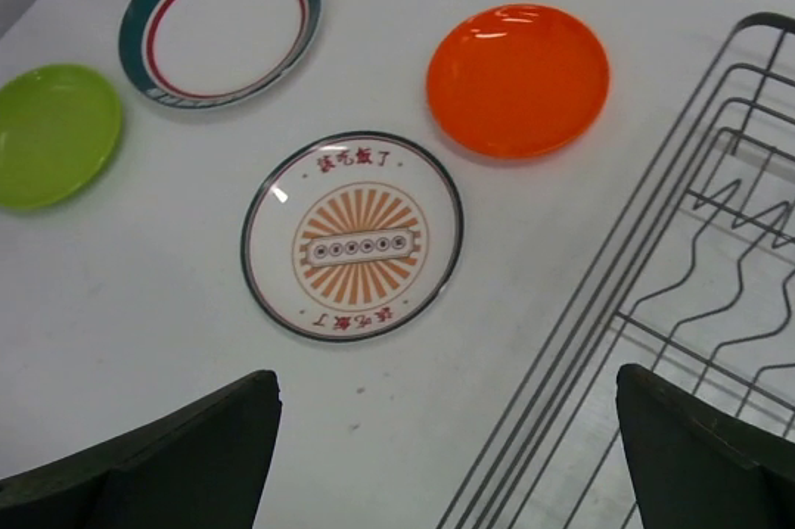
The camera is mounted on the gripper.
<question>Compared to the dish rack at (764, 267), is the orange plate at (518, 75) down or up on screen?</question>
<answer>Up</answer>
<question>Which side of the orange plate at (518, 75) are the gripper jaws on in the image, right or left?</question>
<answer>Left</answer>
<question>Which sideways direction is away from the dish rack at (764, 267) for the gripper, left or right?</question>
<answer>Left</answer>
